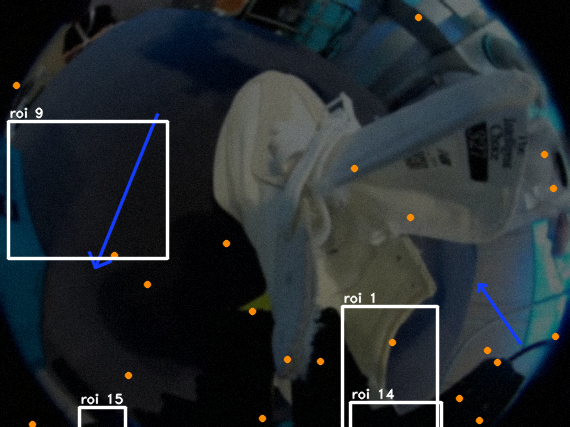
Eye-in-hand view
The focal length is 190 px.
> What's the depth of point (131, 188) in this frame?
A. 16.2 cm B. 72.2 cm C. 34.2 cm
A
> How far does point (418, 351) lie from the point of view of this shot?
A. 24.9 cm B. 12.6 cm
A
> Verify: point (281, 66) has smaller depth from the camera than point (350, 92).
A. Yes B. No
A
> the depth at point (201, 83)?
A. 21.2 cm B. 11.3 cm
A
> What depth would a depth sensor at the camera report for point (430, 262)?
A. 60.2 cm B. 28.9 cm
B
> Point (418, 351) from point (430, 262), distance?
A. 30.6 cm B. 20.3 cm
B
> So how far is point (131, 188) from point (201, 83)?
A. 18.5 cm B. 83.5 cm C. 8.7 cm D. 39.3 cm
A
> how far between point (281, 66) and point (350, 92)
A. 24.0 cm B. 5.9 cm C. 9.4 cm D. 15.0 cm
D
